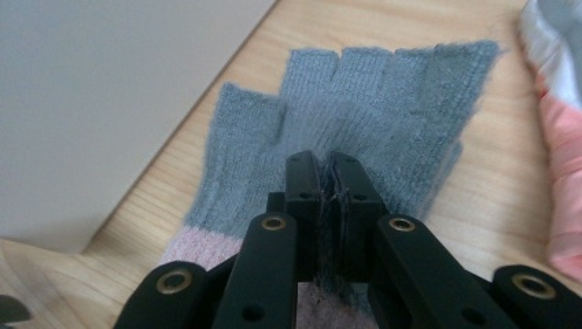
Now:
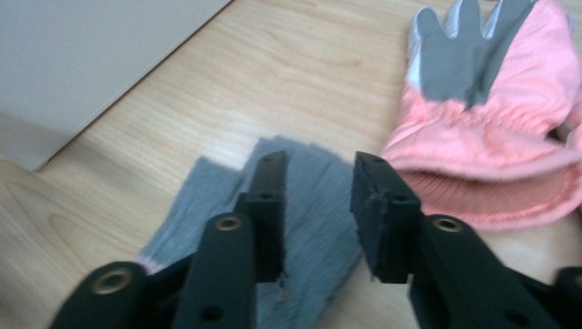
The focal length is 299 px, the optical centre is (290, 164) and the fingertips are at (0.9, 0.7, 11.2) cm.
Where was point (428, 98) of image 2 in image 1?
out of view
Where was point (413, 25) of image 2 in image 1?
[533, 15]
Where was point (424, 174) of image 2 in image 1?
out of view
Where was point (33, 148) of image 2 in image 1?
[70, 239]
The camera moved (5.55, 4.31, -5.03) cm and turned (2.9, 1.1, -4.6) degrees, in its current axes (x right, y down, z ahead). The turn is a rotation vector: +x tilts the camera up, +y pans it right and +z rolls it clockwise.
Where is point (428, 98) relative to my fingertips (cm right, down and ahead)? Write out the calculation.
Same point in image 1: out of view, so can't triangulate
Depth by eye ≈ 18.7 cm
Right of the camera = (x − centre x) × depth / focal length = (428 − 290) × 18.7 / 299 = 8.6 cm
Down from the camera = (y − centre y) × depth / focal length = (98 − 164) × 18.7 / 299 = -4.1 cm
From the fingertips = (right, down, depth) − fingertips = (8.6, -4.1, 18.7) − (0.9, 0.7, 11.2) = (7.7, -4.8, 7.5) cm
Between the fingers? no
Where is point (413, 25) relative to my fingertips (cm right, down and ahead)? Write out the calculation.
Same point in image 1: (533, 15)
Lens distortion: small
With the camera's turn undone = (533, 15) rotated by (-2.9, -1.1, 4.6) degrees = (529, 54)
Disparity in x = 529 − 413 = 116 px
Pixels from centre = 529 − 290 = 239 px
Depth = (focal length × move right − pixels from centre × move ahead) / disparity = (299 × 5.55 − 239 × (-5.03)) / 116 = (1659.45 − (-1202.17)) / 116 = 2861.62 / 116 = 24.7 cm
Right of the camera ≈ 10.3 cm
Down from the camera ≈ -11.6 cm
From the fingertips = (right, down, depth) − fingertips = (10.3, -11.6, 24.7) − (0.9, 0.7, 11.2) = (9.4, -12.3, 13.5) cm
Between the fingers? no
